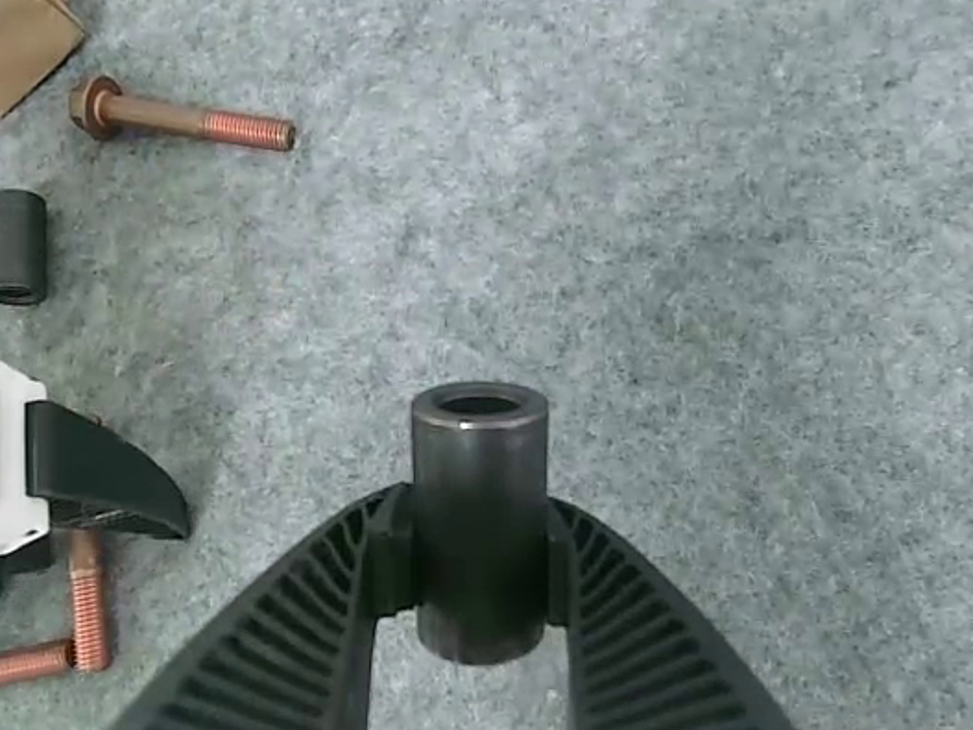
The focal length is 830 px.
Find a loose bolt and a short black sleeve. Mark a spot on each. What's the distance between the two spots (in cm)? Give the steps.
Loose bolt: at (178, 115), depth ~ 26.9 cm
Short black sleeve: at (17, 246), depth ~ 26.5 cm
Difference in the image plane ~ 6.5 cm
Depth difference = 26.9 - 26.5 = 0.4 cm
Distance = sqrt(difference in the image plane**2 + depth difference**2) = sqrt(6.5**2 + 0.4**2) = 6.5 cm
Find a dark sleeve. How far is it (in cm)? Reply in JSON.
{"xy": [479, 474], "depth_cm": 11.6}
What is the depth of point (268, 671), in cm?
9.1
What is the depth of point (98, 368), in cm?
26.6
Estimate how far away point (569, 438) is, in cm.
23.6
